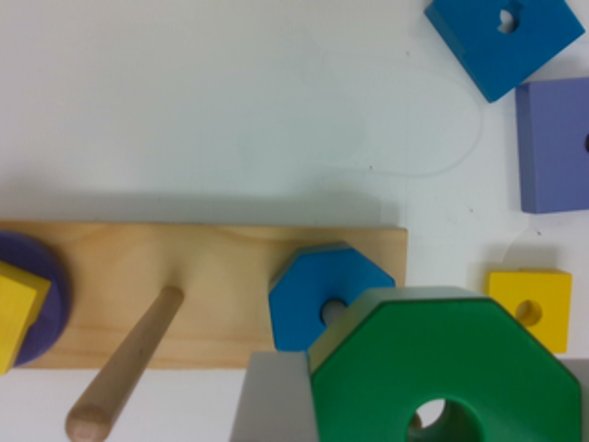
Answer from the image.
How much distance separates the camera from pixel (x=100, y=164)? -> Roughly 34.1 centimetres
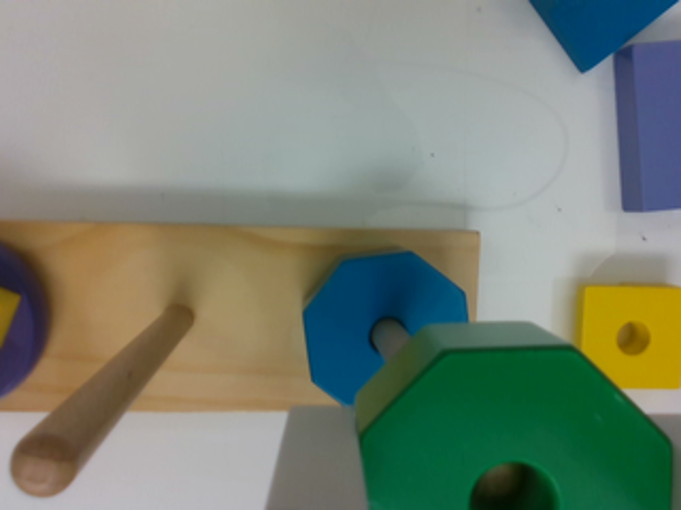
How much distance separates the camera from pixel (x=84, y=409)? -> Roughly 15.5 centimetres
